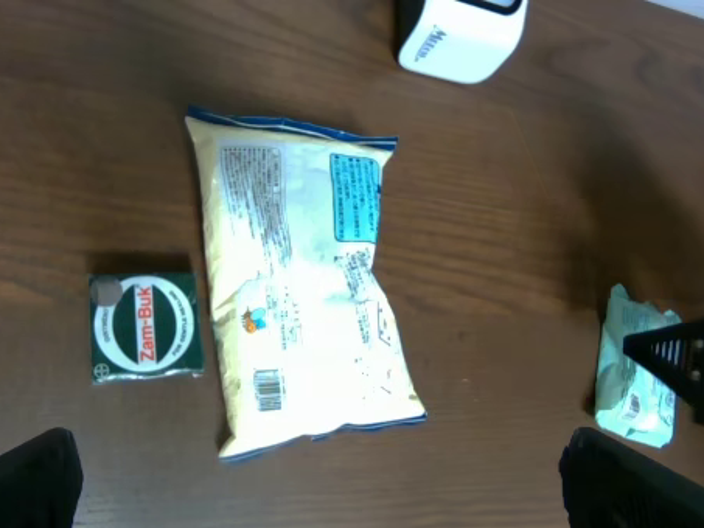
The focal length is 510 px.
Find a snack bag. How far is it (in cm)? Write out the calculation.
Location: (317, 381)
Edges: (290, 121), (323, 434)
Apparent size = sqrt((323 - 290)^2 + (434 - 121)^2) = 315 px
True size: about 19.6 cm
Distance from the camera = focal length * true size / apparent size = 510 * 19.6 / 315 = 31.7 cm
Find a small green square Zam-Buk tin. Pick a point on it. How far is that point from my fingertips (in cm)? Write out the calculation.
Where the fingertips would meet: pixel (311, 459), depth: about 9.5 cm
Small green square Zam-Buk tin: pixel (145, 305), depth: about 29.5 cm
Ahead = object depth - fingertip depth = 29.5 - 9.5 = 20.0 cm
Right of the fingertips: about -9.9 cm
Down from the fingertips: about -1.9 cm
Straight-line distance = sqrt(ahead^2 + right^2 + down^2) = sqrt(20.0^2 + (-9.9)^2 + (-1.9)^2) = 22.4 cm
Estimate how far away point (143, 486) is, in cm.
30.2
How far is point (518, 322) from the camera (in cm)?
41.8
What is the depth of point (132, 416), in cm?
30.6
